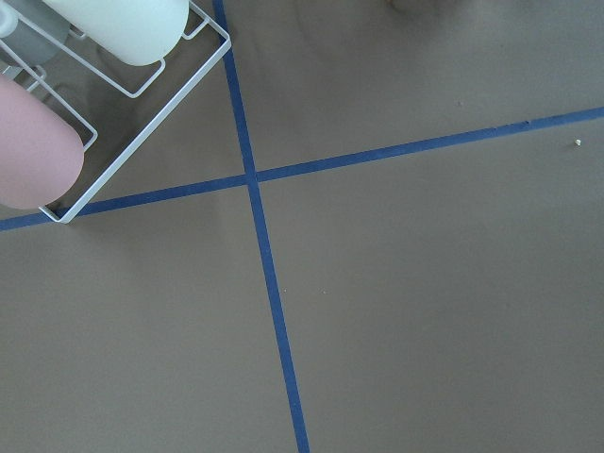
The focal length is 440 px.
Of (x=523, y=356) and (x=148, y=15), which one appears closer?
(x=148, y=15)

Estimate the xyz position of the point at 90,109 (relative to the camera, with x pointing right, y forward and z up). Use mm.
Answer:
(-198, 409, 112)

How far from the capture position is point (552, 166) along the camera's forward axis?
1.366 feet

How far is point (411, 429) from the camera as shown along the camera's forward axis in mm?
397

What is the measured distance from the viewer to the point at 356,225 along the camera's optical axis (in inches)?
16.07

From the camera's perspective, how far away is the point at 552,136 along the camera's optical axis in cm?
41.8

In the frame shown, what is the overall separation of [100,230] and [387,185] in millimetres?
268

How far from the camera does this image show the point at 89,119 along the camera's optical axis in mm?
408

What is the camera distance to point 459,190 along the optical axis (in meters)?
0.41

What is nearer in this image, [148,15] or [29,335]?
[148,15]

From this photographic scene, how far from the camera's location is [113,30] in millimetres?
290

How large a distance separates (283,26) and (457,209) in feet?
0.79

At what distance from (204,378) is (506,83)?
0.40 metres

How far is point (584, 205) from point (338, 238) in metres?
0.24

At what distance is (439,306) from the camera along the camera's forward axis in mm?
405

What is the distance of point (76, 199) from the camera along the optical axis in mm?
403

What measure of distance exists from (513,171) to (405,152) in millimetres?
104

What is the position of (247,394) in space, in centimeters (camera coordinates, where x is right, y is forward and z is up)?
(-4.9, 39.5, -14.9)

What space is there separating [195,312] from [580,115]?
410mm

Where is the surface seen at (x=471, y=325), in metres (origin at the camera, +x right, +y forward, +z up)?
(0.155, 0.404, -0.088)
